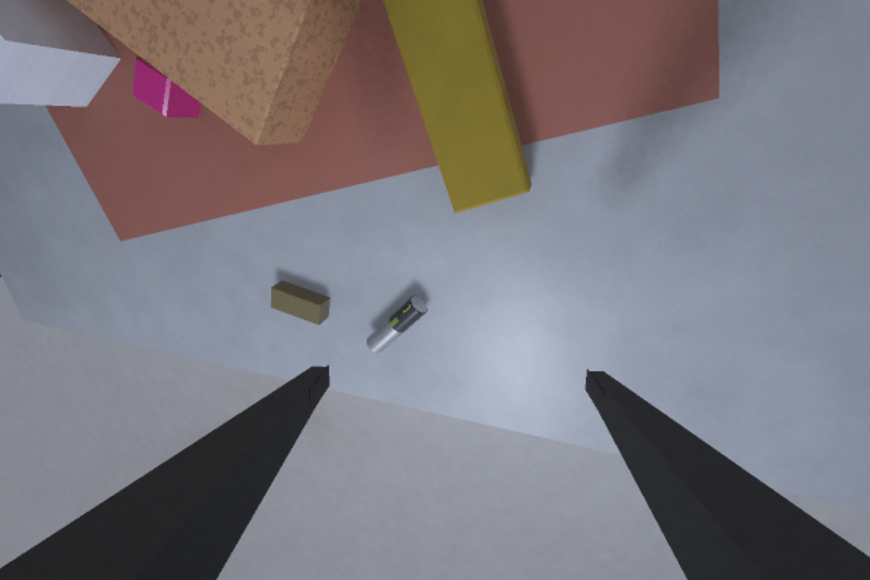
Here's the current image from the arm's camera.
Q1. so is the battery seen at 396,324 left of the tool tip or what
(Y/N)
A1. Y

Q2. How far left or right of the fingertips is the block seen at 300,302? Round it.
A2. 11 centimetres to the left, approximately.

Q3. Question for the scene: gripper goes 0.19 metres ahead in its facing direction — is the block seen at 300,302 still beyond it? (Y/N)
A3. N

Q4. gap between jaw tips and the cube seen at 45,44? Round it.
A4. 28 centimetres away.

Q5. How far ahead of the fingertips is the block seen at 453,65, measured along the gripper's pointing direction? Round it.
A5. 4 centimetres from the fingertips.

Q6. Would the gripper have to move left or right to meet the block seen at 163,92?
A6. That's left.

